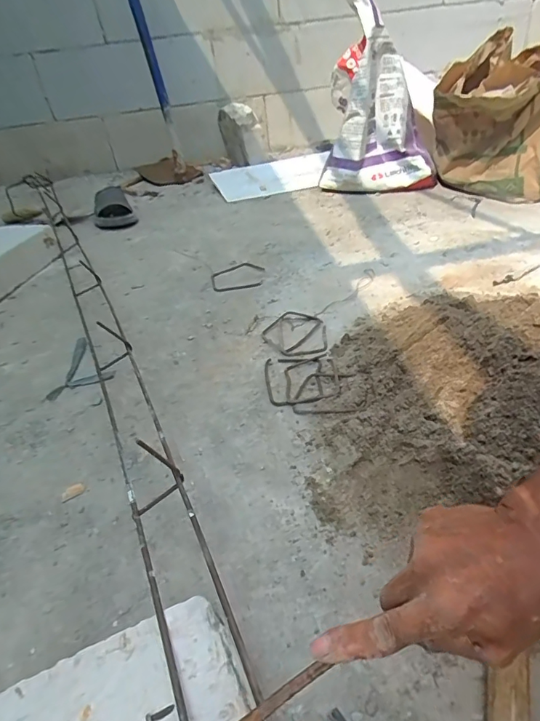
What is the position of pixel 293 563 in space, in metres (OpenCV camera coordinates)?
(0.024, 0.199, 0.436)

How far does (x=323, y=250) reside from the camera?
1.01m

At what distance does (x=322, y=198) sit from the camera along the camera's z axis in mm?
1326

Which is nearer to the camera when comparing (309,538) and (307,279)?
(309,538)

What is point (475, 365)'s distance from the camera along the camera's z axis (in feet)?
1.80

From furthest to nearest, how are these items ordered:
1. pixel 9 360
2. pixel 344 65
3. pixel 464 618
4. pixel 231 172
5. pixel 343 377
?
pixel 231 172
pixel 344 65
pixel 9 360
pixel 343 377
pixel 464 618

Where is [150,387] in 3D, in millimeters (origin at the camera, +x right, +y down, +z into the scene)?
(-180, 41, 690)

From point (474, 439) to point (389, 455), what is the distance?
95 mm

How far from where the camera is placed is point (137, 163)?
1.91 metres

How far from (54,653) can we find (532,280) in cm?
90.5

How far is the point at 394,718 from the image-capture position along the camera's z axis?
0.33 metres

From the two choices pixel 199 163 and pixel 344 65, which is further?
pixel 199 163

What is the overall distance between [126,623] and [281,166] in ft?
4.82

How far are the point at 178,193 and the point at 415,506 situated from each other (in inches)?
52.66

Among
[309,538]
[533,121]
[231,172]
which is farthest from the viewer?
[231,172]

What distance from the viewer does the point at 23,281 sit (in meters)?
1.02

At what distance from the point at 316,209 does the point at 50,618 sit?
1112 millimetres

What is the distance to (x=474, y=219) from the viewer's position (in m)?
1.09

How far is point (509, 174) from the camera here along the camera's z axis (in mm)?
1117

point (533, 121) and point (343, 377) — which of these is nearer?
point (343, 377)

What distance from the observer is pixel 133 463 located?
1.856ft

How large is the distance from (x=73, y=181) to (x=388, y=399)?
1.68m

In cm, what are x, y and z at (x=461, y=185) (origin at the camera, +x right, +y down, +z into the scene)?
(53.8, -48.9, 125.2)
